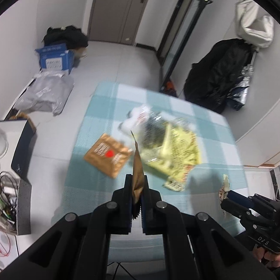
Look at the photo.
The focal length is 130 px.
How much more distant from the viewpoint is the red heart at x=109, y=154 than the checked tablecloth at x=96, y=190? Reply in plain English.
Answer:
3.5cm, approximately.
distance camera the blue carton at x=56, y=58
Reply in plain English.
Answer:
It's roughly 76.9cm from the lens.
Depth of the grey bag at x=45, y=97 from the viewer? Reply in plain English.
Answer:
59.5cm from the camera.
